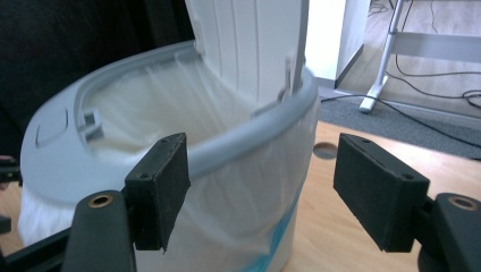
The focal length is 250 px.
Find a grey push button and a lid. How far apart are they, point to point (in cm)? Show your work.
Grey push button: at (52, 127), depth ≈ 16.8 cm
Lid: at (250, 31), depth ≈ 18.3 cm
Difference across the image ≈ 15.4 cm
Depth difference = 18.3 - 16.8 = 1.5 cm
Total distance = sqrt(difference across the image^2 + depth difference^2) = sqrt(15.4^2 + 1.5^2) = 15.5 cm
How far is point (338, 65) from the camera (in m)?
1.722
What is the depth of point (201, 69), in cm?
27.1
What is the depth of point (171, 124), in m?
0.281
